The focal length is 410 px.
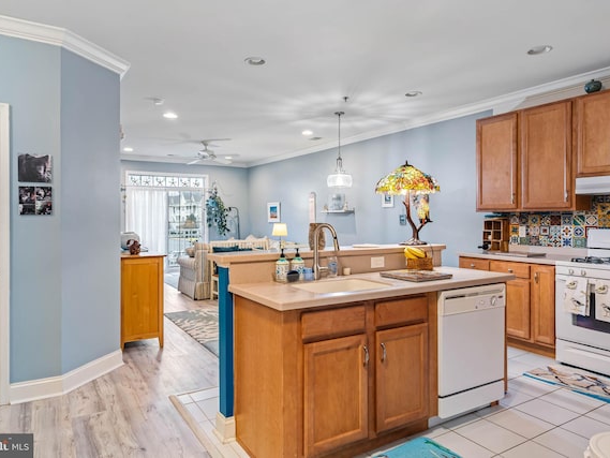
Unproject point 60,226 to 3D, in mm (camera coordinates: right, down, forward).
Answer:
(-1813, -16, 3067)

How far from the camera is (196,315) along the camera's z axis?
5.54 metres

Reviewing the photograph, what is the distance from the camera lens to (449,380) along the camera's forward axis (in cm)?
254

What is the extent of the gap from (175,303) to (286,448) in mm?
4819

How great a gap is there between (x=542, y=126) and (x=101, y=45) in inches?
158

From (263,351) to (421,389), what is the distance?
102cm

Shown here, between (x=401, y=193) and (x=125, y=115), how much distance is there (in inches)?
158

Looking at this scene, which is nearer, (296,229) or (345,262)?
(345,262)

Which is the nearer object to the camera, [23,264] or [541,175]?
[23,264]

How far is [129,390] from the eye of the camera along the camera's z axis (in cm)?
315

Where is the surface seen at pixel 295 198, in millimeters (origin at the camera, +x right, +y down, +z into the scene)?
(-198, -617, 8522)

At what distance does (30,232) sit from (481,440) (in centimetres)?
329

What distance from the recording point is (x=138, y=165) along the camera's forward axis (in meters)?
8.98

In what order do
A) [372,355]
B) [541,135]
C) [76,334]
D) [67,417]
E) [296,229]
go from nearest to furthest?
1. [372,355]
2. [67,417]
3. [76,334]
4. [541,135]
5. [296,229]

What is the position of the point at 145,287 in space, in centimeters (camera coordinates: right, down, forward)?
(-157, 58, 406)

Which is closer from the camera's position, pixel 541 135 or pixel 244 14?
pixel 244 14

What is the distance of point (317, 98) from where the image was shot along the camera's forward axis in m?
4.70

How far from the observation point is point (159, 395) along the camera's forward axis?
10.1ft

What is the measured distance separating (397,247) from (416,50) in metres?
1.62

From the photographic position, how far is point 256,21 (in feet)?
9.46

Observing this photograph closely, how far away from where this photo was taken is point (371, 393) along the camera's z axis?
2.23 m

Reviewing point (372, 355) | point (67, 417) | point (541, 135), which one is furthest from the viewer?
point (541, 135)

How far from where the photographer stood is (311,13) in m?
2.77
